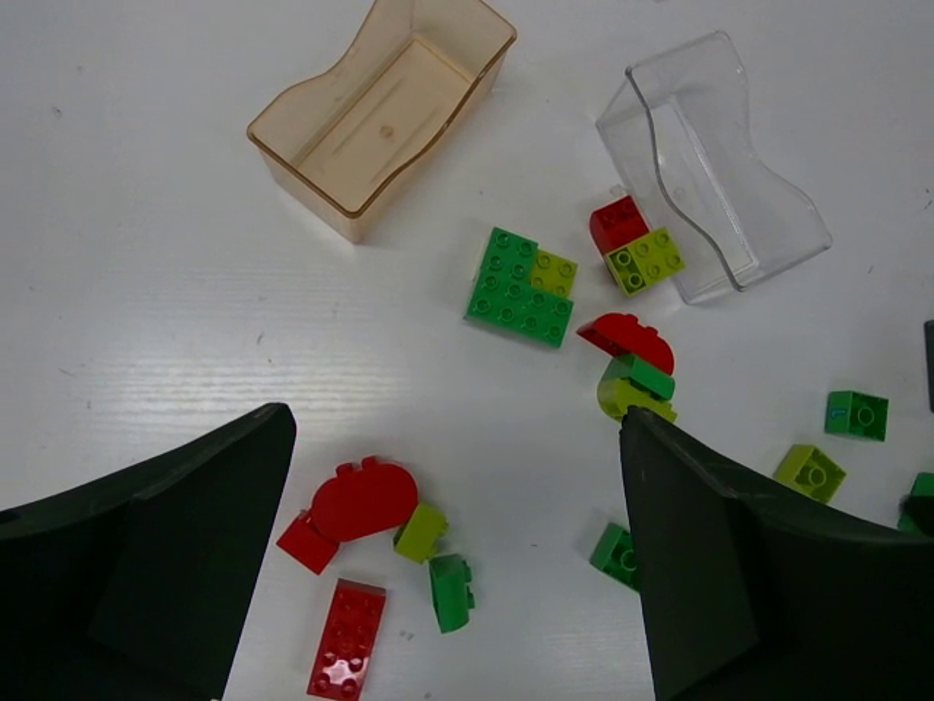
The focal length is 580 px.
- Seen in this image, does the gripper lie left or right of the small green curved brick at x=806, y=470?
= left
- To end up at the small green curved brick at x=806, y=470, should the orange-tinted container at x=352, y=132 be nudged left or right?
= right
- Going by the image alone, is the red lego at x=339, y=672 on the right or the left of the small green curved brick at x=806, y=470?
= left
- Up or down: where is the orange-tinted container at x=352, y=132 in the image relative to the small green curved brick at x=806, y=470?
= up
